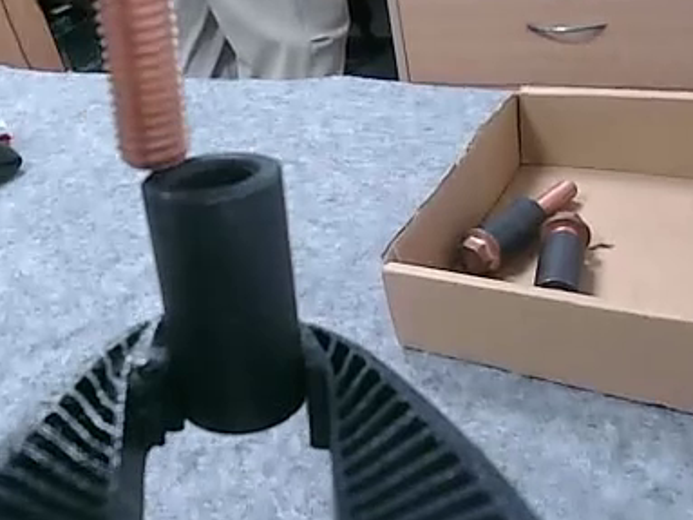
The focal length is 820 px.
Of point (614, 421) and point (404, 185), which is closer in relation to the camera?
point (614, 421)

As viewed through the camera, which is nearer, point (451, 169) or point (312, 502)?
point (312, 502)

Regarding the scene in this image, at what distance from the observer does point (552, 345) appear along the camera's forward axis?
28.0 cm

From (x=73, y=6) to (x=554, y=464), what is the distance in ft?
6.277

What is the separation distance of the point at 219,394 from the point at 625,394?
0.630 ft

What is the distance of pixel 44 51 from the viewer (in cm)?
162.3

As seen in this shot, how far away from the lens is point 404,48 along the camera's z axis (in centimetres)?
106.2

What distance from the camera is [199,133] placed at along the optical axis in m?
0.522

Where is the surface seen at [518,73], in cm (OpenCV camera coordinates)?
(21.1, -23.0, 102.0)

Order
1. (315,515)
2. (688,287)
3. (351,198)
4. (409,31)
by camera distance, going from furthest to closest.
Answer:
(409,31) → (351,198) → (688,287) → (315,515)

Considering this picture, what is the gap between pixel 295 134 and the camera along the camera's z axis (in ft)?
1.607

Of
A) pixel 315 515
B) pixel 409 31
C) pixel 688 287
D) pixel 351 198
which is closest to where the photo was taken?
pixel 315 515

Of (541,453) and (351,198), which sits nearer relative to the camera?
(541,453)

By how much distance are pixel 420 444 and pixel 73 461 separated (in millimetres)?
43

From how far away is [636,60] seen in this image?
3.115 ft

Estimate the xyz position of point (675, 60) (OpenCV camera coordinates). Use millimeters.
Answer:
(365, -222, 933)

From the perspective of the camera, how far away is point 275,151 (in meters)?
0.478

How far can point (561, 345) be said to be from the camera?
27.8cm

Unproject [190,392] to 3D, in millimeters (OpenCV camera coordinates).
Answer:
(-23, 20, 122)

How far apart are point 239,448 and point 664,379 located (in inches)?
5.61

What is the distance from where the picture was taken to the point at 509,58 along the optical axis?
1.014 meters

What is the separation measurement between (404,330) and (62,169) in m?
0.289

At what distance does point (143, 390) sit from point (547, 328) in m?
0.188
